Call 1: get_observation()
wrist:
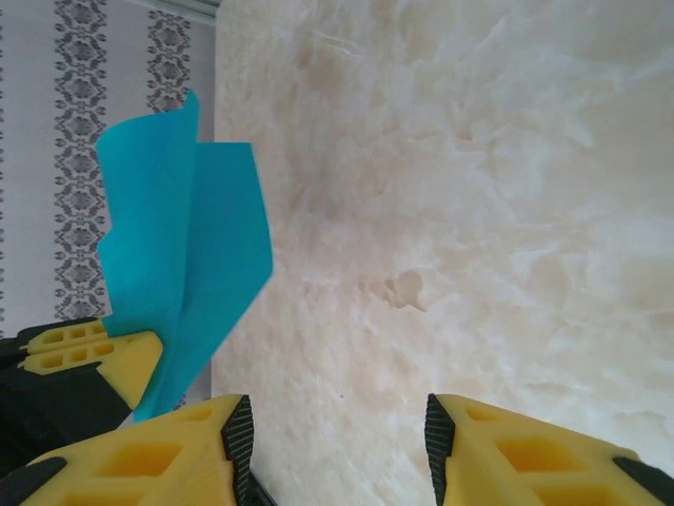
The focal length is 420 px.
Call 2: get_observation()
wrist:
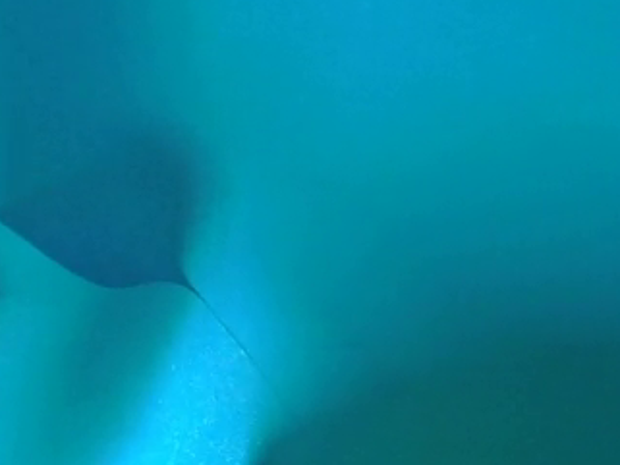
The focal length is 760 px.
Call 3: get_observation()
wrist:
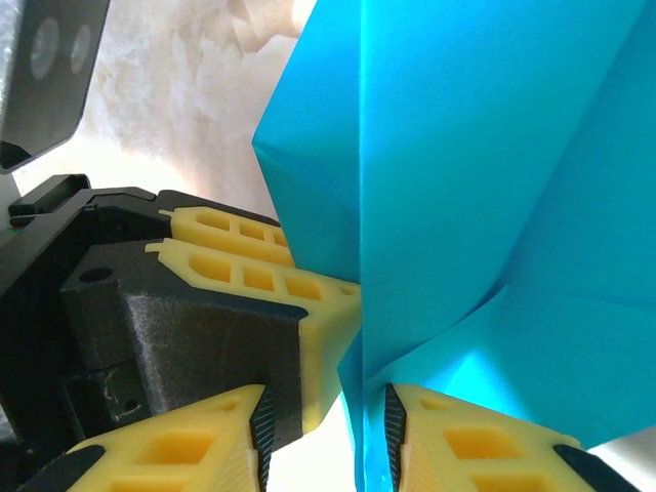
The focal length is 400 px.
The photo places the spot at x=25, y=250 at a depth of eight centimetres.
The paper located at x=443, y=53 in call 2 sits seven centimetres from the camera.
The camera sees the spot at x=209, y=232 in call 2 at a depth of nine centimetres.
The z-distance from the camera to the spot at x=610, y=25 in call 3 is seven centimetres.
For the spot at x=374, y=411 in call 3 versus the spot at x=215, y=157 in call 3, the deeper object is the spot at x=215, y=157 in call 3.
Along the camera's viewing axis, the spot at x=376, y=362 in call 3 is nine centimetres out.
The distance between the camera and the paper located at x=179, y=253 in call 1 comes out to twenty-two centimetres.
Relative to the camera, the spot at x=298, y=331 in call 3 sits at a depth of nine centimetres.
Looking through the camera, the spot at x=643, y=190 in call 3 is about eight centimetres away.
